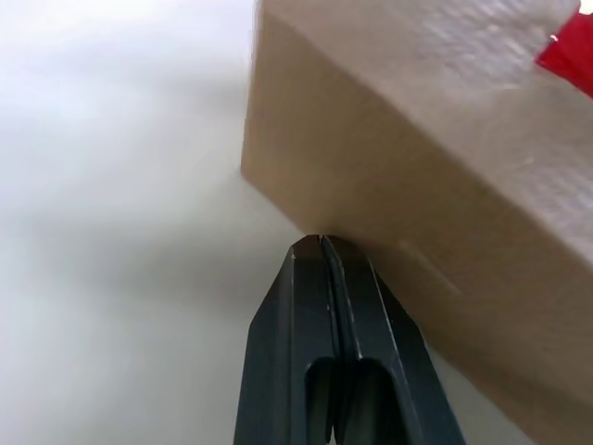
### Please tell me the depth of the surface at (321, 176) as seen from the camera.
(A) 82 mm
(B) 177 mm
A

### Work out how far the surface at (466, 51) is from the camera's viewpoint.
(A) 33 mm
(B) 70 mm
B

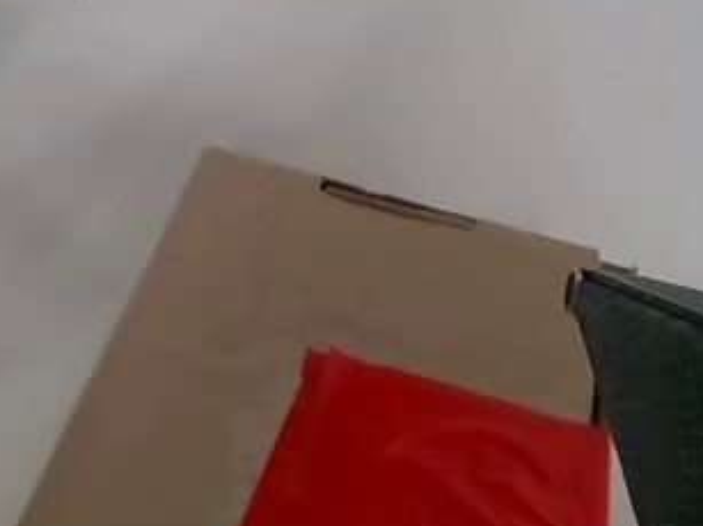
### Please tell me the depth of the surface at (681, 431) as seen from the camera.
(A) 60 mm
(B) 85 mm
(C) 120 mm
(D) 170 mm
B

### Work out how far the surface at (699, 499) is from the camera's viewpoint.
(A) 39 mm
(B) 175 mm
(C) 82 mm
C

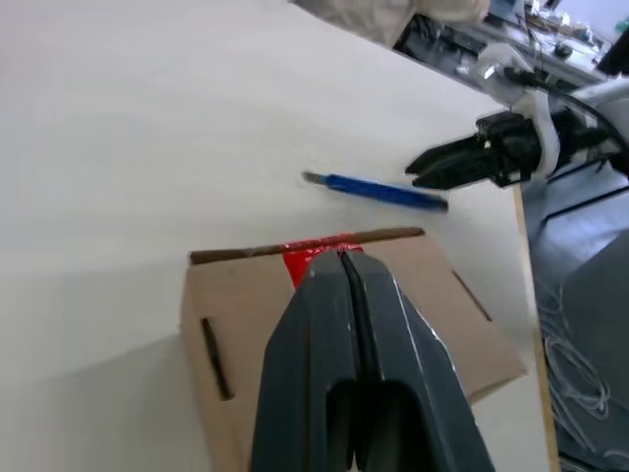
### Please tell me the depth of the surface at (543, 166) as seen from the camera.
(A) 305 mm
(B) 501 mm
A

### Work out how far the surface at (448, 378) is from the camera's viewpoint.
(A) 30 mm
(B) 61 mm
B

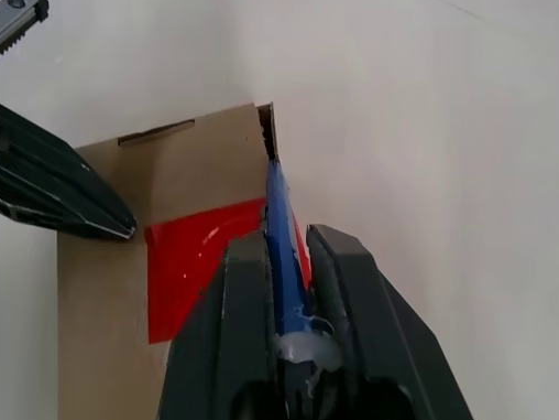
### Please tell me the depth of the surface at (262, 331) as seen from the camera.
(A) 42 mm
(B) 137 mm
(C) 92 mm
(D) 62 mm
D

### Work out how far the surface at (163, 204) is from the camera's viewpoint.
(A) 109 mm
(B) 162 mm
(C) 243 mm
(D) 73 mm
B

